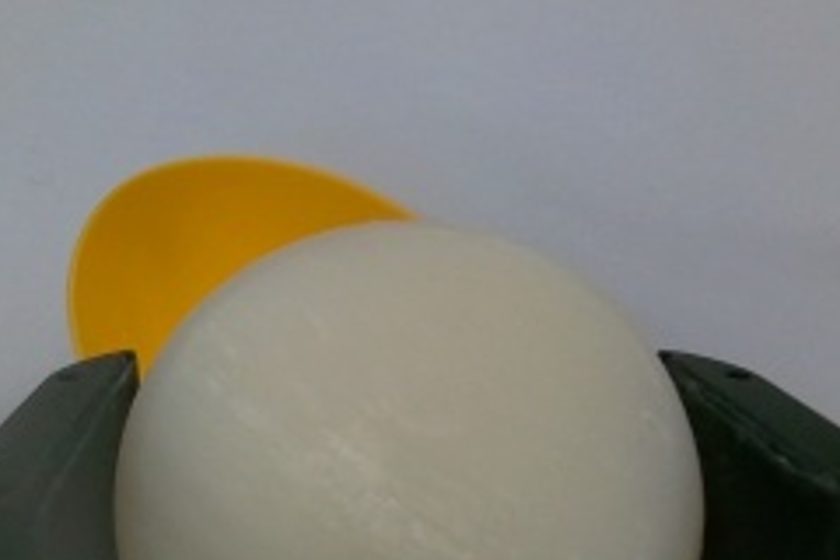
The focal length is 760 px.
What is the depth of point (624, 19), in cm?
25.4
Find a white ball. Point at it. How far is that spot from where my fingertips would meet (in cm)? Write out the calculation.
Where the fingertips would meet: at (387, 397), depth ~ 11.2 cm
White ball: at (407, 470), depth ~ 7.2 cm
Ahead = object depth - fingertip depth = 7.2 - 11.2 = -4.0 cm
Right of the fingertips ~ -0.1 cm
Down from the fingertips ~ 0.5 cm
Straight-line distance = sqrt(ahead**2 + right**2 + down**2) = sqrt((-4.0)**2 + (-0.1)**2 + 0.5**2) = 4.0 cm
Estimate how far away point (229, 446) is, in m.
0.076
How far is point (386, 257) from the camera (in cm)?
8.7
